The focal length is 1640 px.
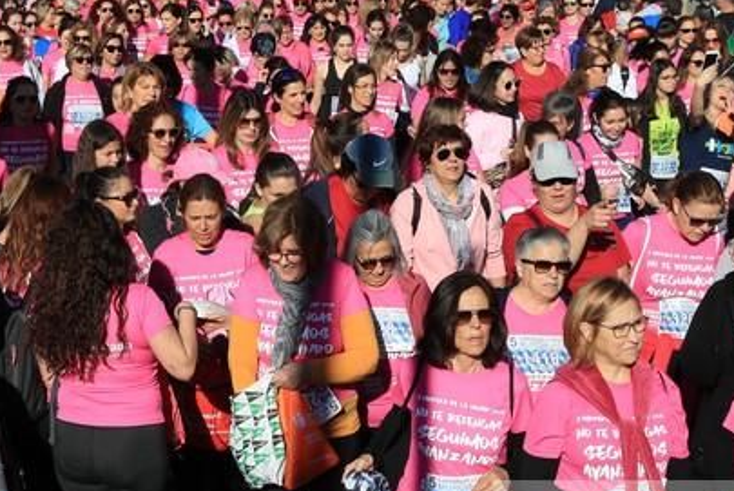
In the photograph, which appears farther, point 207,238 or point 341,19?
point 341,19

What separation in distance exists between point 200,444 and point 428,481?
4.12 feet

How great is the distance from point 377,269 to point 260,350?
53 cm

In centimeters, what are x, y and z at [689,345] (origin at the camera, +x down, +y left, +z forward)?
(32, -104, 538)

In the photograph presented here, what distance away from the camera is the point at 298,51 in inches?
547

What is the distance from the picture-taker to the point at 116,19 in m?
14.3

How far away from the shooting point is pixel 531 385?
214 inches

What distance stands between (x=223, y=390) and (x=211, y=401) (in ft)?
0.21

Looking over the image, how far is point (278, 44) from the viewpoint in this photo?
552 inches

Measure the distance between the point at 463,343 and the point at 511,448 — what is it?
1.14 feet

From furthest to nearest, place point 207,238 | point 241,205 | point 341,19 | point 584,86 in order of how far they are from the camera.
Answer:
point 341,19
point 584,86
point 241,205
point 207,238

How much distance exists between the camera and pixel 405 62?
12.6m

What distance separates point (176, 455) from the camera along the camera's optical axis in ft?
19.7

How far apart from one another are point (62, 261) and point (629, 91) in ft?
24.4

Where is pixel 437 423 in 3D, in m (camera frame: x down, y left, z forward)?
(0.53, -0.21, 4.95)

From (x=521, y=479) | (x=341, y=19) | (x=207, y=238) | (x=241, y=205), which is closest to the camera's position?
(x=521, y=479)

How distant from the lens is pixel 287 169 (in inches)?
266

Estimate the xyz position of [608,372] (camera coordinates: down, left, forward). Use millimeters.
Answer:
(363, -690, 4754)

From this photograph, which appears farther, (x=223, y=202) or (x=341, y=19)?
(x=341, y=19)

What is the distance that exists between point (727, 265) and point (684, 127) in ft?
11.5

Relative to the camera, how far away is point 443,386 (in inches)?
195

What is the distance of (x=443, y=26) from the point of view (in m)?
16.7

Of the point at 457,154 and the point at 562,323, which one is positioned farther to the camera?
the point at 457,154
